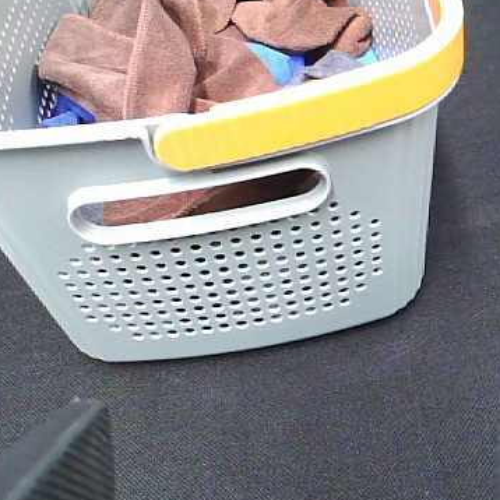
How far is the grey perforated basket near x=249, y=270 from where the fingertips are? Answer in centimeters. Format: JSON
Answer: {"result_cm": 24.7}
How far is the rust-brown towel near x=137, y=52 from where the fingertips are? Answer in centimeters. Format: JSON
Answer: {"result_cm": 34.8}
